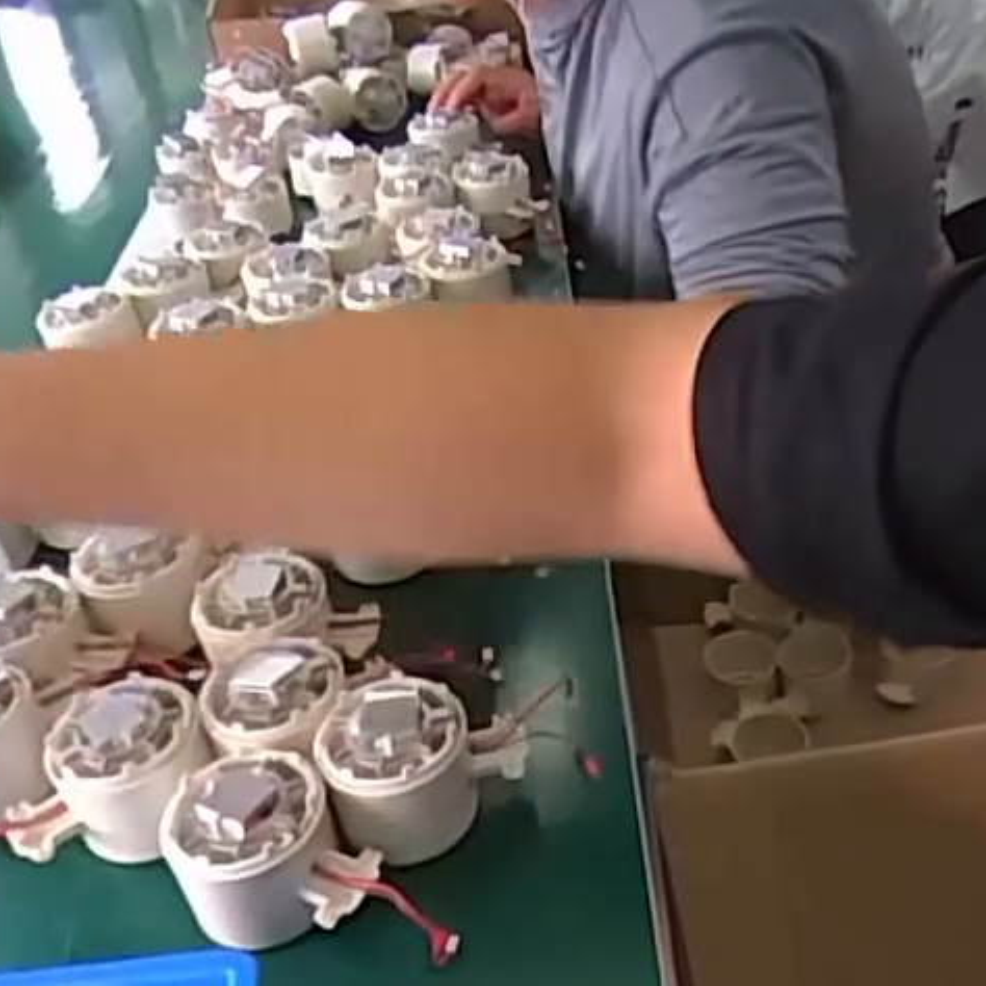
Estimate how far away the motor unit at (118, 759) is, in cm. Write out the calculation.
Edge pixels: (132, 675), (132, 865)
Real size: about 7.5 cm
Size in pixels = 865 - 675 = 190 px
Focal length: about 1240 px
Depth = focal length * real size / size in pixels = 1240 * 7.5 / 190 = 48.9 cm
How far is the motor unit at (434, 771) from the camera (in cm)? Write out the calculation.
Edge pixels: (349, 690), (520, 777)
Real size: about 7.6 cm
Size in pixels = sqrt((520 - 349)^2 + (777 - 690)^2) = 192 px
Depth = focal length * real size / size in pixels = 1240 * 7.6 / 192 = 49.1 cm
